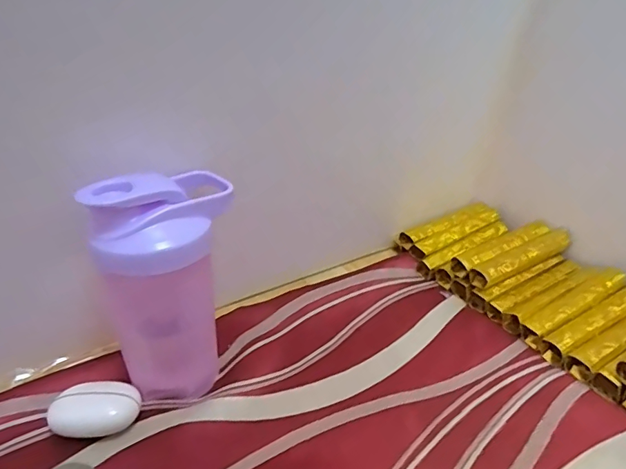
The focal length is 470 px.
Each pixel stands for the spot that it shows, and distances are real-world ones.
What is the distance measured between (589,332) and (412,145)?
260 millimetres

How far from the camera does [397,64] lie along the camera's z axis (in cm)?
46.2

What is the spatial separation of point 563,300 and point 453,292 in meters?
0.106

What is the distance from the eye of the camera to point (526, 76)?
0.541m

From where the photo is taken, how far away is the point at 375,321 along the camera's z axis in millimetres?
472

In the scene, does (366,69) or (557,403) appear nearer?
(557,403)

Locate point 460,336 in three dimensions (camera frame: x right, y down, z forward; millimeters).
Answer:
(141, 98, 451)

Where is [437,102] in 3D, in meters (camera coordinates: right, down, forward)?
(0.138, -0.146, 0.521)

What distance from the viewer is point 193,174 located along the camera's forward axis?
1.211 ft

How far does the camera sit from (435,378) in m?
0.404

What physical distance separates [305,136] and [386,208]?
170 millimetres

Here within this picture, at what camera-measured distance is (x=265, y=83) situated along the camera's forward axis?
34.2 centimetres

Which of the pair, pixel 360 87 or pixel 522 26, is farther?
pixel 522 26

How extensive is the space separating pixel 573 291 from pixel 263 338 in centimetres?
31.0

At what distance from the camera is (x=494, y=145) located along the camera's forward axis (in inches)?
22.97

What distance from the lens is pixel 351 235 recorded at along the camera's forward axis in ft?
1.829

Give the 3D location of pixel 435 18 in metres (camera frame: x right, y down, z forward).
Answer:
(0.119, -0.210, 0.458)

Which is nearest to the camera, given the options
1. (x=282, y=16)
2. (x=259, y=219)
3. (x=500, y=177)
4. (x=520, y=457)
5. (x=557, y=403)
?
(x=282, y=16)

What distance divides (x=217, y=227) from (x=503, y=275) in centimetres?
29.2

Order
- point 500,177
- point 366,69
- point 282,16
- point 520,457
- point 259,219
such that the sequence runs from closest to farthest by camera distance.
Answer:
point 282,16 < point 520,457 < point 366,69 < point 259,219 < point 500,177

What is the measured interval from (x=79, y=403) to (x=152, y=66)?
25.4 centimetres

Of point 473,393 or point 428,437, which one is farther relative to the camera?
point 473,393

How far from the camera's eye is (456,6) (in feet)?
1.520
